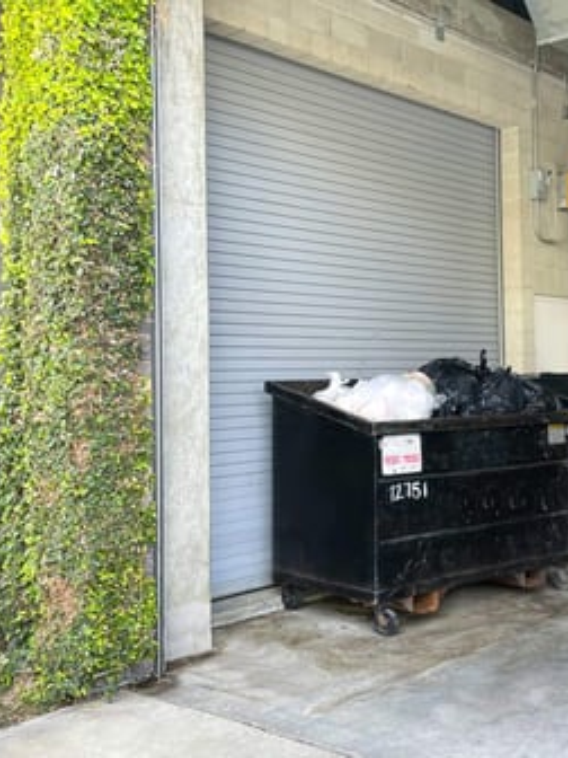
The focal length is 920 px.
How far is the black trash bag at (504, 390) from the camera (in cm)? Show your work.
Endpoints: (500, 367), (500, 413)
Real size ≈ 28.8 cm
Size in the image = 413 - 367 = 46 px
Depth = focal length × real size / size in the image = 920 × 28.8 / 46 = 576.0 cm
